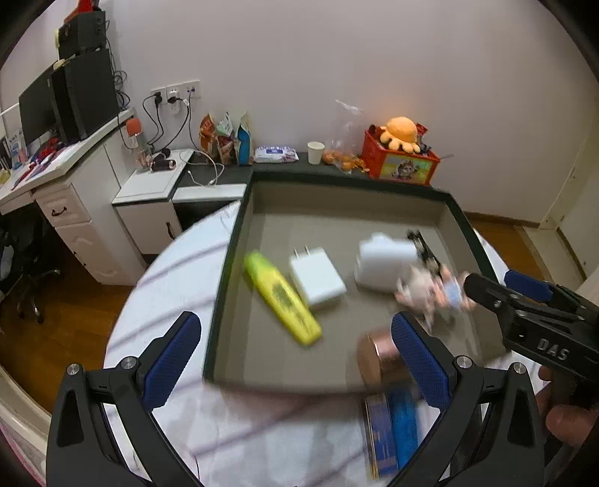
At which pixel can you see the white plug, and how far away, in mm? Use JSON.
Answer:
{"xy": [386, 262], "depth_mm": 204}

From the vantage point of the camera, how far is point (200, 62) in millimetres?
693

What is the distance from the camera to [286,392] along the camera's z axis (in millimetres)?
127

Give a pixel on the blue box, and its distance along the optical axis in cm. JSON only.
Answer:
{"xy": [388, 432], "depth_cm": 13.2}

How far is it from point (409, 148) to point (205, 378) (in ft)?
3.375

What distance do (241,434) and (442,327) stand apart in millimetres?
224

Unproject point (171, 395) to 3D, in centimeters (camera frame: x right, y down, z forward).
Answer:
(-10.7, 13.0, 15.0)

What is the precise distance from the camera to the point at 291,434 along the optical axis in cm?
14.1

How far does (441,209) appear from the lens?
0.957 feet

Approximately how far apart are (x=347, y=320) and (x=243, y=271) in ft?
0.385

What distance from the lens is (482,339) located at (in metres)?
0.184

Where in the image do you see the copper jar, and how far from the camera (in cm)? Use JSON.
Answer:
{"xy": [378, 360], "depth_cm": 14.4}

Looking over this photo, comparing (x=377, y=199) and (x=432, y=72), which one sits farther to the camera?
(x=432, y=72)

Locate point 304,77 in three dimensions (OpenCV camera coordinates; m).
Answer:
(0.046, -0.721, 0.794)

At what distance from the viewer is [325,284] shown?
20.9 centimetres

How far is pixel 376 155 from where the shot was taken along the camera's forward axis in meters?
0.906

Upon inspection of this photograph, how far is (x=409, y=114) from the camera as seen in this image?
2.960 ft

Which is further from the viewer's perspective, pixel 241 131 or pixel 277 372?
pixel 241 131

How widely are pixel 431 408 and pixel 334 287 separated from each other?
15.1 cm

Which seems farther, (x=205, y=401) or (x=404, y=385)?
(x=205, y=401)
